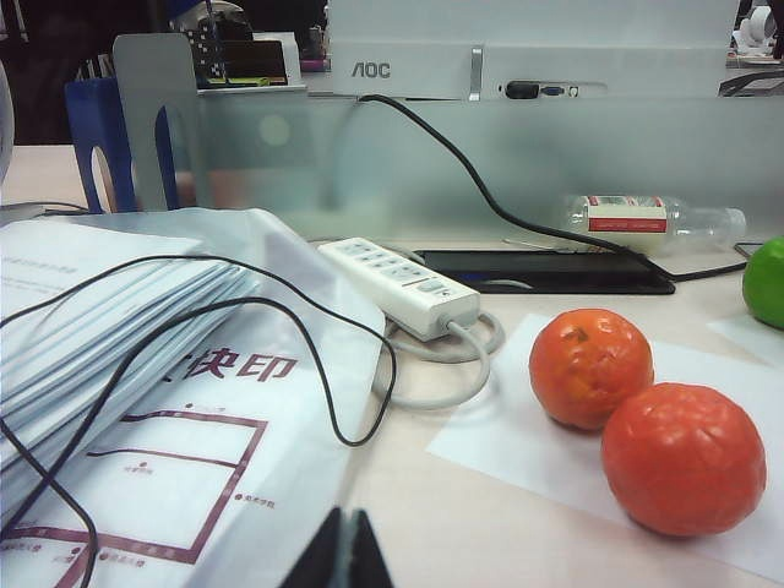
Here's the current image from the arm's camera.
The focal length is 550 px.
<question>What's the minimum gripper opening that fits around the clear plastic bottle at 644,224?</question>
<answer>approximately 6.2 cm</answer>
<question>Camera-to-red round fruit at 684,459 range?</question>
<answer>approximately 26.0 cm</answer>
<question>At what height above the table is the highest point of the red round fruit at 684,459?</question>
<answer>approximately 7.5 cm</answer>
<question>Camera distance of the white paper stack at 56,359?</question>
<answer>approximately 30.6 cm</answer>
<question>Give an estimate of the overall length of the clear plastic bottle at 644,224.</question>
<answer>approximately 19.8 cm</answer>
